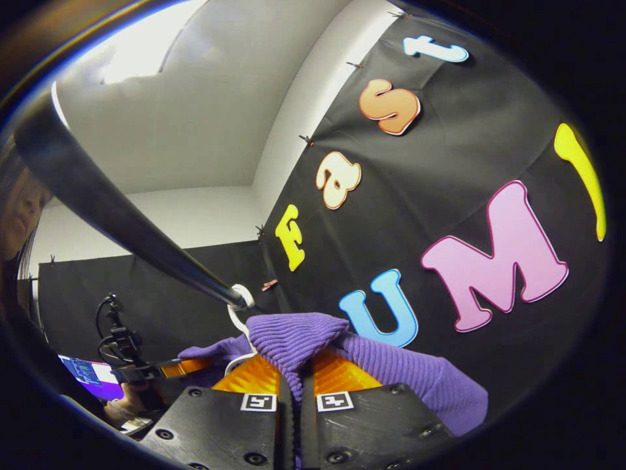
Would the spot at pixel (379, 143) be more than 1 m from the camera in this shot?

no

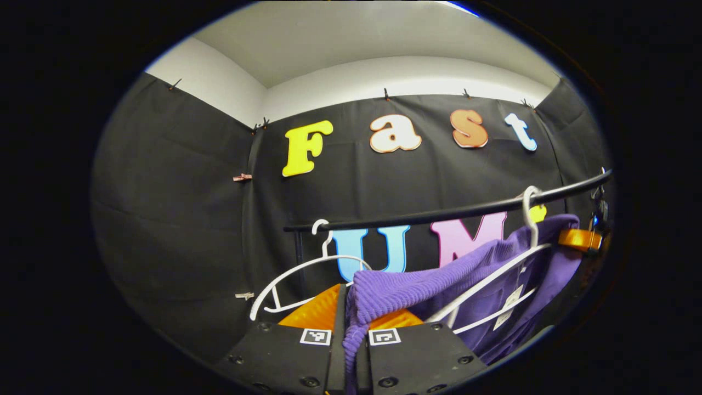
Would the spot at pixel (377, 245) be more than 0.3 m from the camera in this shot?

yes

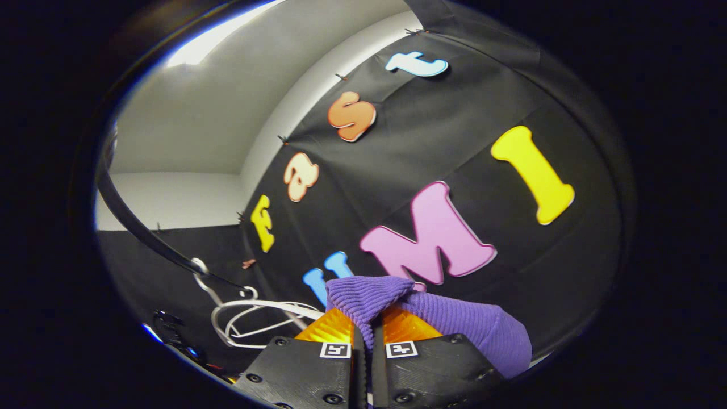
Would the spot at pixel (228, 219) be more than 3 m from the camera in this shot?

no

